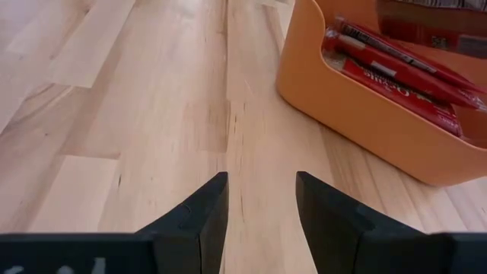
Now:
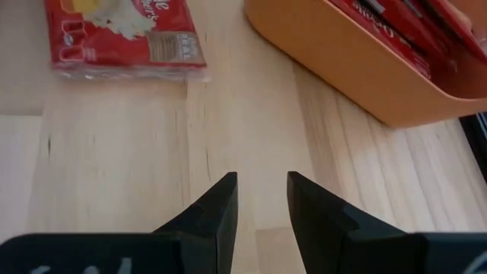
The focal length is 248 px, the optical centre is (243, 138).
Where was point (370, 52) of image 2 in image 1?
[387, 111]
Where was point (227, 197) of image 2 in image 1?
on the gripper
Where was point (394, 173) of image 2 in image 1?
hidden
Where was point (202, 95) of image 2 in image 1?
[239, 150]
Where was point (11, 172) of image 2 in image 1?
[91, 199]
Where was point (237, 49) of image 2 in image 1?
[270, 115]
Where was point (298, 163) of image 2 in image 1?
hidden
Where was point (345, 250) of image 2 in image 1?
on the gripper
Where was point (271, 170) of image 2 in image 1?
hidden
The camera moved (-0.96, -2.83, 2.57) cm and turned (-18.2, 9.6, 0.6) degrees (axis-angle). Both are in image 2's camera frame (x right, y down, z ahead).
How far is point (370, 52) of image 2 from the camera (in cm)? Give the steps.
Same point in image 1: (387, 111)
Lens distortion: small
With the camera's turn undone = (387, 111) rotated by (18.2, -9.6, -0.6) degrees = (345, 30)
Shift in x = 345 - 370 = -25 px
Pixels from centre = 345 - 243 = 102 px
Depth = (focal length × move right - pixels from centre × move ahead) / shift = (248 × (-0.96) - 102 × 2.57) / (-25) = (-238.08 - 262.14) / (-25) = -500.22 / (-25) = 20.0 cm
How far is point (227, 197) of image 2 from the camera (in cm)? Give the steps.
Same point in image 1: it moves with the camera, so can't triangulate
Estimated depth ≈ 7.8 cm
